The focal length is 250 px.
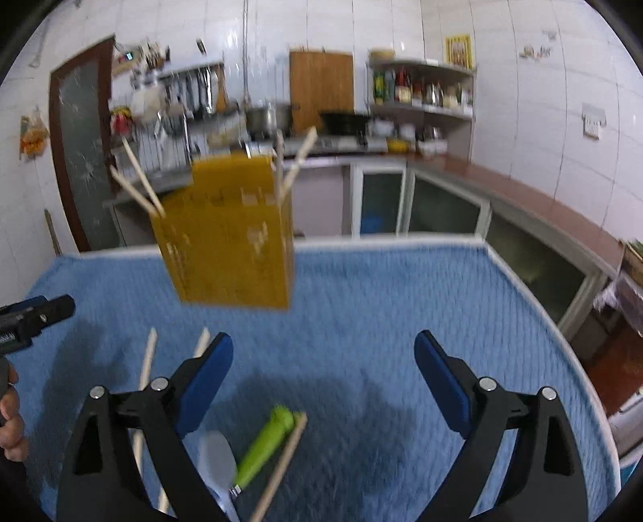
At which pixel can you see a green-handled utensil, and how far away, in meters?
(265, 445), 0.148 meters

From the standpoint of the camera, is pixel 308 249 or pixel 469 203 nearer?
pixel 308 249

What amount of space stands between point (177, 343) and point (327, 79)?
1660 millimetres

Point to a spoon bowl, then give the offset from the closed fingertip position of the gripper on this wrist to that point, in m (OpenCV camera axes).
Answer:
(217,453), offset (-0.084, 0.114, 0.011)

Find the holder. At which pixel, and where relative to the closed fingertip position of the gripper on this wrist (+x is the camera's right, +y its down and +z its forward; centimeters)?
(228,236), offset (-9.3, -6.3, 10.2)

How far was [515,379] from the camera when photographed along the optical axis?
0.18 metres

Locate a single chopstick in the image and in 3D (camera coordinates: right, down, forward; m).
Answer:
[281, 465], at (-0.031, 0.152, 0.138)

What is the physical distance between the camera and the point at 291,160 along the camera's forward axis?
1.00 metres

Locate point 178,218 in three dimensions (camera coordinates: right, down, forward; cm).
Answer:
(-14.6, -4.6, 21.9)

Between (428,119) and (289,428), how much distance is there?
202.8cm

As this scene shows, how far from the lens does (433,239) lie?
42.5 cm

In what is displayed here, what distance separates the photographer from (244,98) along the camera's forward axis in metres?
1.16

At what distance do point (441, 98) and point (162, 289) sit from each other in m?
1.67

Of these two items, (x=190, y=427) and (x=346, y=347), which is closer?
(x=190, y=427)

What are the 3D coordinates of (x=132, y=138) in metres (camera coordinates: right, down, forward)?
(-1.177, -0.780, 1.049)

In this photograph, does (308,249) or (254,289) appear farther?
(308,249)

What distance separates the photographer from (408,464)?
0.14 m

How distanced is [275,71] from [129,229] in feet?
4.06

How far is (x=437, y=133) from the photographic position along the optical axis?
1.40 meters

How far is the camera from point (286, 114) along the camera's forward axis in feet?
3.42

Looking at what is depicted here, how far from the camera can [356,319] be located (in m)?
0.27
